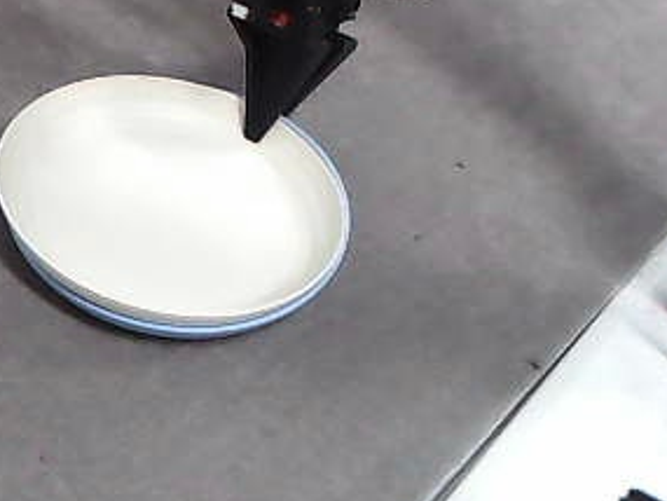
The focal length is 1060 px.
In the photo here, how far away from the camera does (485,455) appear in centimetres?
57.2

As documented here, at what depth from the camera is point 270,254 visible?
2.013 feet

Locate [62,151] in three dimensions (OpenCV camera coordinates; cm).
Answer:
(-16.0, -5.9, 61.6)

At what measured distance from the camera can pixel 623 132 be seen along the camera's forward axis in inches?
30.86

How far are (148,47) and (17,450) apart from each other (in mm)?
330

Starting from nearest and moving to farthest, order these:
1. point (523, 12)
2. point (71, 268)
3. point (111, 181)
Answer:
1. point (71, 268)
2. point (111, 181)
3. point (523, 12)

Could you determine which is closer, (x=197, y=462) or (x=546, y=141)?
(x=197, y=462)

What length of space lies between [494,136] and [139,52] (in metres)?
0.252

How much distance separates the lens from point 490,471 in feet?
1.854

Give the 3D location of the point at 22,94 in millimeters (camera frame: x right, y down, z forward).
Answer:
(-200, -100, 669)

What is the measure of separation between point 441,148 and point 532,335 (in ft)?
0.518

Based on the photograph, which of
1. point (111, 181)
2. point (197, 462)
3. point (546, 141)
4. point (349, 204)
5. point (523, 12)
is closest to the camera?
point (197, 462)

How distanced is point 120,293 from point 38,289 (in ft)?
0.150

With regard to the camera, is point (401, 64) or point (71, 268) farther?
point (401, 64)

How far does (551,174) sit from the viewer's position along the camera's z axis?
2.414ft

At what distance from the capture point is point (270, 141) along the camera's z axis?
0.661 meters

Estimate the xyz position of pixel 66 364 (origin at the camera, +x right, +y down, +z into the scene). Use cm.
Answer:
(-13.8, 5.9, 54.0)

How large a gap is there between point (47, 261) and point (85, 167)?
86 mm

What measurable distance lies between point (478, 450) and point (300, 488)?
104 mm

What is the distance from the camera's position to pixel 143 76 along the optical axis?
2.324 ft

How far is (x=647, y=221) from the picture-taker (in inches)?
28.50

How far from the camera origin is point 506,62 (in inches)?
31.90

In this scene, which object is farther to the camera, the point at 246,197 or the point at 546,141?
the point at 546,141
